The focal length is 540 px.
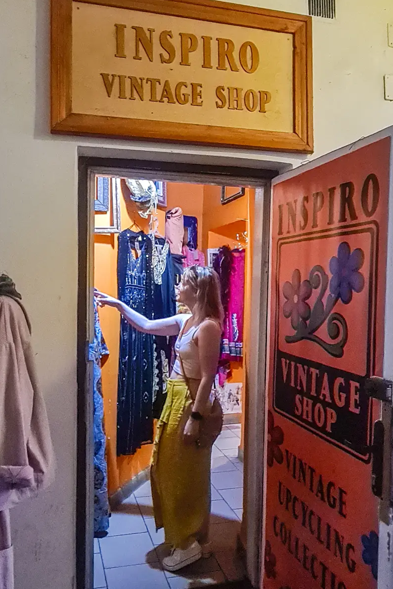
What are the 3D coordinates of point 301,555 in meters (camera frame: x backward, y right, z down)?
(-2.00, 0.40, 0.99)

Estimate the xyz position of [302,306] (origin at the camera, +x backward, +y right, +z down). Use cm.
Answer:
(-202, 39, 5)

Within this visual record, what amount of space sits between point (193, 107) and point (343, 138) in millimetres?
665

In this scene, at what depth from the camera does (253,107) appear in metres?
2.20

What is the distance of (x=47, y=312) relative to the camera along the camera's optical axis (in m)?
2.01

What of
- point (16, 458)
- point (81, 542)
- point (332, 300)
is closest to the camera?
point (16, 458)

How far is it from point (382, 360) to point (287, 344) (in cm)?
60

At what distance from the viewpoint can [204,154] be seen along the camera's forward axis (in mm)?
2171

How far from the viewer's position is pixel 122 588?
99.0 inches

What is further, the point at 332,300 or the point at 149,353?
the point at 149,353

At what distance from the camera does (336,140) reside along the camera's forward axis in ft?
7.63

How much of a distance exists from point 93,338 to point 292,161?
3.70 ft

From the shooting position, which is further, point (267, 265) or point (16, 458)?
point (267, 265)

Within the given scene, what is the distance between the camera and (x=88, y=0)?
2.00 meters

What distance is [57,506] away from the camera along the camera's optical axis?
201cm

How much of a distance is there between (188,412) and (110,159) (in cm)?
132

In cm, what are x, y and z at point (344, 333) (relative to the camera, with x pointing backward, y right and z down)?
(-175, 47, 13)

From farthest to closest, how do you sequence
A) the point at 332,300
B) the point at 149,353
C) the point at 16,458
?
1. the point at 149,353
2. the point at 332,300
3. the point at 16,458

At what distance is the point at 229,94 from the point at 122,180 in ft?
5.21

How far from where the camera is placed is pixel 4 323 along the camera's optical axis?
1.36 metres

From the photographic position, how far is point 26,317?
1.49 meters

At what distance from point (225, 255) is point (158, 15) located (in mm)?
2664
